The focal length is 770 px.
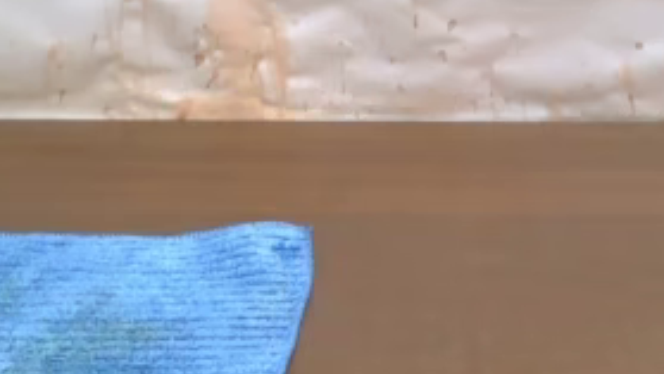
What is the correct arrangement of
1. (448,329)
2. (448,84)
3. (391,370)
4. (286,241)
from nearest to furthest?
(391,370)
(448,329)
(286,241)
(448,84)

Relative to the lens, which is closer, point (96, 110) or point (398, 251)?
point (398, 251)

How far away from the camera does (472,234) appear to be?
0.46 meters

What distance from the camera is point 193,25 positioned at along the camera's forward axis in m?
0.60

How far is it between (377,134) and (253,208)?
0.440ft

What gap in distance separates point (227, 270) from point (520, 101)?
0.948ft

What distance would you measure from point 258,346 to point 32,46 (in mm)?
357

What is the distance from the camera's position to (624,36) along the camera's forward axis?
0.57 m

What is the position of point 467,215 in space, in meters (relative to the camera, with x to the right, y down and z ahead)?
(0.086, 0.018, 0.481)

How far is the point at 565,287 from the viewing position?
412 mm

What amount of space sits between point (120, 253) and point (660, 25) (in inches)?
16.44

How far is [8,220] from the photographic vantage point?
501 mm

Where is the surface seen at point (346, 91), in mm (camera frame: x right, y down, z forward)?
(13, -74, 611)

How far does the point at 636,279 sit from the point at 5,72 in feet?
1.62

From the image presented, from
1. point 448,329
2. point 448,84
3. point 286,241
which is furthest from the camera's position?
point 448,84

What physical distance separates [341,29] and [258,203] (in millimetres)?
163

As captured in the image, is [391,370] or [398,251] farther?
[398,251]

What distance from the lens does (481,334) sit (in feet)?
1.25

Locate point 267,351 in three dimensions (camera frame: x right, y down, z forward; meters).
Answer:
(-0.030, 0.080, 0.375)

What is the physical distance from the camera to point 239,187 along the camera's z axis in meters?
0.53

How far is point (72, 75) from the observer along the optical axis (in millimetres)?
624

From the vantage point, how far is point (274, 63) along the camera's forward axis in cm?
60.6

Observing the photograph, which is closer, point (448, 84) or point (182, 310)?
point (182, 310)
